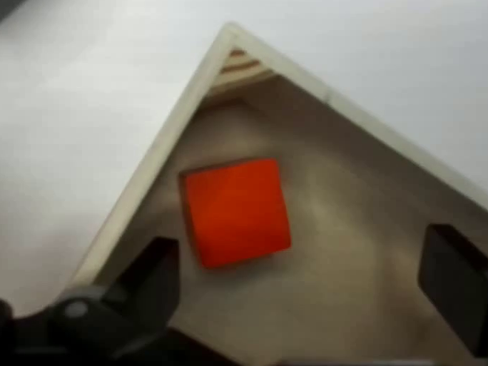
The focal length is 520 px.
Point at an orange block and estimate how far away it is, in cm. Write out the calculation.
Position in the image: (236, 212)
Endpoints: (185, 223), (286, 204)
Apparent span = √((286 − 185)² + (223 − 204)²) = 103 px
True span ≈ 3.5 cm
Distance = focal length × true span ÷ apparent span = 520 × 3.5 ÷ 103 = 17.7 cm
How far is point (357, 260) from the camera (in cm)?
20.3
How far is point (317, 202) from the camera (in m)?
0.199
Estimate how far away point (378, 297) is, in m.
0.205
